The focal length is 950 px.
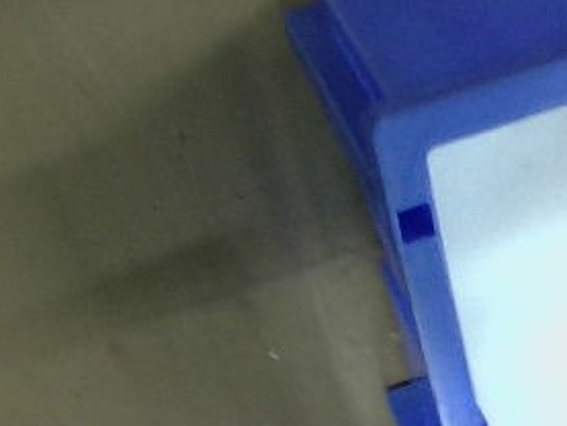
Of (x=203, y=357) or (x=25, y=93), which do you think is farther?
(x=203, y=357)

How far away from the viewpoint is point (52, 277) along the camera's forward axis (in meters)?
0.382

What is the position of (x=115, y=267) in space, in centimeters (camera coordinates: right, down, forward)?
(-6.9, 2.2, 38.5)

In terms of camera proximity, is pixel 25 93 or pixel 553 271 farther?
pixel 553 271

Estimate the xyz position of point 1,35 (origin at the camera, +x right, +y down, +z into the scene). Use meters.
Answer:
(-0.098, -0.061, 0.329)

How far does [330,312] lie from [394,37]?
0.170m

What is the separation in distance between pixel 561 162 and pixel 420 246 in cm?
17.1

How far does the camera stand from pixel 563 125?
379 mm

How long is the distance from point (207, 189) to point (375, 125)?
166 mm

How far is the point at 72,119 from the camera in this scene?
0.349 meters

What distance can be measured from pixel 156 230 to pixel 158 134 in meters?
0.043

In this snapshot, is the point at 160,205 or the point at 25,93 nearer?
the point at 25,93

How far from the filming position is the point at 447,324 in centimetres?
25.2

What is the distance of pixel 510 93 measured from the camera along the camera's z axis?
0.721 feet

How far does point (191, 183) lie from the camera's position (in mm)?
372

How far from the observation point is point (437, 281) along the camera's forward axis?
245 millimetres

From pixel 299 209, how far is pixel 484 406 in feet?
0.473

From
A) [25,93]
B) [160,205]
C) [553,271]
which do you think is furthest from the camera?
[553,271]

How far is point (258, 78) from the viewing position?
1.163ft

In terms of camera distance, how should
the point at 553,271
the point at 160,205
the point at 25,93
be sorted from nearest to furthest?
the point at 25,93 < the point at 160,205 < the point at 553,271

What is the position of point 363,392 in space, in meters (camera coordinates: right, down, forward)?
(0.038, 0.084, 0.444)

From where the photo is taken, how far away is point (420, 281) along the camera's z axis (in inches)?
9.61

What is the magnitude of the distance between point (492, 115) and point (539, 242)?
0.197 m
